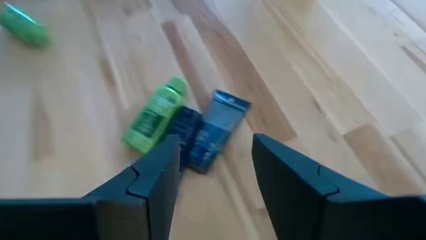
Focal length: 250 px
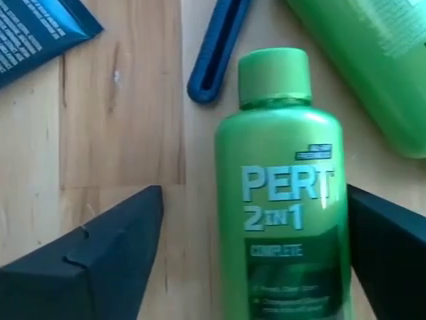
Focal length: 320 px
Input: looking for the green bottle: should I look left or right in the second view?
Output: right
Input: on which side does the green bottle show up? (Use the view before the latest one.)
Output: left
